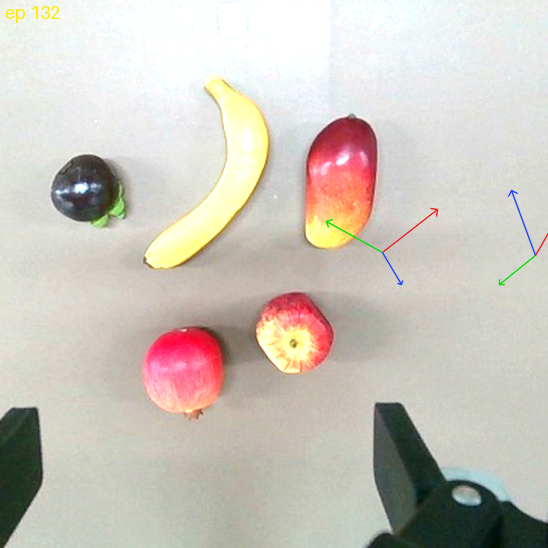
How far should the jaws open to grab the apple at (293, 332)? 64 mm
